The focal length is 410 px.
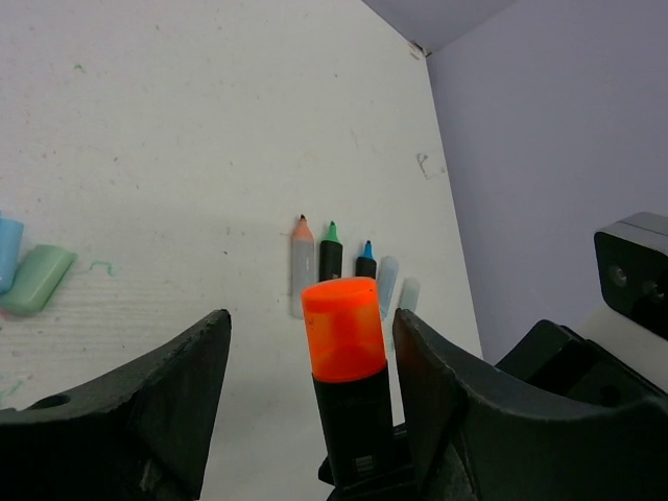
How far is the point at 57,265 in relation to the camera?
0.232 m

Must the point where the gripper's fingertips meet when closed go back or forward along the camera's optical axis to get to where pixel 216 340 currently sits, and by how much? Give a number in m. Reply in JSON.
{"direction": "back", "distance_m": 0.020}

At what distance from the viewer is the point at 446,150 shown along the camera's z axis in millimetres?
780

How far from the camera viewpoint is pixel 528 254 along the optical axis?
0.661m

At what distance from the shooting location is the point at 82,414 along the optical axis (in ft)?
0.209

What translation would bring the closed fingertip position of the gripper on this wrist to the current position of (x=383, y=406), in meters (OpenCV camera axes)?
(0.024, 0.031, -0.001)

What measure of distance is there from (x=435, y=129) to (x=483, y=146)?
0.093 metres

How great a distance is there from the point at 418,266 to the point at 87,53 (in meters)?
0.432

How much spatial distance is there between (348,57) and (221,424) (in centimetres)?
48.8

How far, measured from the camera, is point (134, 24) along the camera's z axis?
0.329 metres

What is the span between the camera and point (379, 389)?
0.473 feet

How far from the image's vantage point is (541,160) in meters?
0.664

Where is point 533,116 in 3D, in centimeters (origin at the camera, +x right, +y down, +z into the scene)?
(32.5, -23.1, 67.9)

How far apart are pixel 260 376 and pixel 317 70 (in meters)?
0.372

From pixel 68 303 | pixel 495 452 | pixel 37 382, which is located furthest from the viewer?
pixel 68 303

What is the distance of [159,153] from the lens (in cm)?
31.9

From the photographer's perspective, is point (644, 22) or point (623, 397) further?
point (644, 22)

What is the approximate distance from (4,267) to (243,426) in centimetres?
19.2

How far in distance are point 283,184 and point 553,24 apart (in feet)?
1.907

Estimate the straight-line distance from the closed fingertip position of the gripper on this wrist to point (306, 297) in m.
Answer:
0.013

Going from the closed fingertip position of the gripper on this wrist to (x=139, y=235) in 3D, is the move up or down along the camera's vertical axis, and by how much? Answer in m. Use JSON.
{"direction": "up", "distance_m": 0.038}

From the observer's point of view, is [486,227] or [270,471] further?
[486,227]

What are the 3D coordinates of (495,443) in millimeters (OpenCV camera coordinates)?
(24, 30, 64)

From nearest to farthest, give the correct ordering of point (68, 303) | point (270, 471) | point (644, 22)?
point (68, 303)
point (270, 471)
point (644, 22)

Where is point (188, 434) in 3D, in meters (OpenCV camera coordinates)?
(-0.039, 0.046, 0.103)

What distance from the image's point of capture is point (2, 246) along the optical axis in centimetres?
21.5

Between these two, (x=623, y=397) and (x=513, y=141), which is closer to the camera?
(x=623, y=397)
